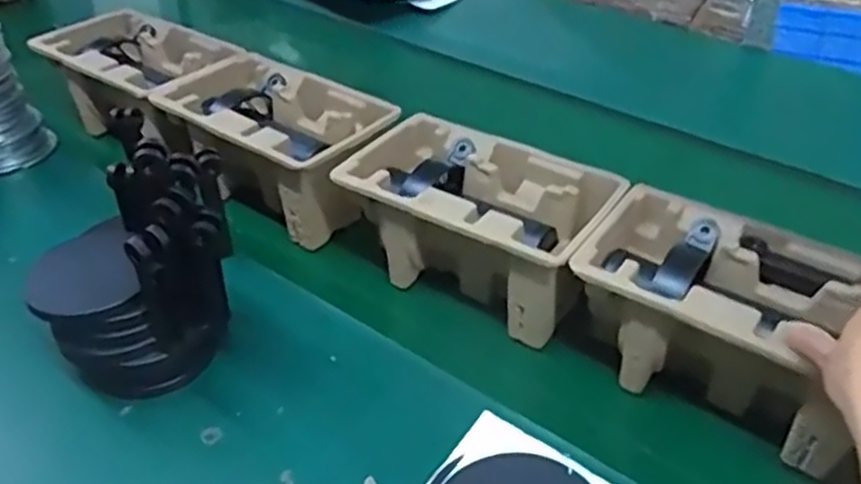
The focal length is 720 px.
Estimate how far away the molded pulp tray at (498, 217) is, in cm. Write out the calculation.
Endpoints: (331, 174), (581, 284)
Actual size ≈ 24.8 cm
Size in the image = sqrt((581 - 331)^2 + (284 - 174)^2) = 273 px
Distance from the camera = focal length * actual size / size in the image = 720 * 24.8 / 273 = 65.4 cm
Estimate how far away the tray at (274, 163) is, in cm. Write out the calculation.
Endpoints: (150, 95), (400, 112)
Actual size ≈ 26.4 cm
Size in the image = sqrt((400 - 150)^2 + (112 - 95)^2) = 251 px
Distance from the camera = focal length * actual size / size in the image = 720 * 26.4 / 251 = 75.7 cm
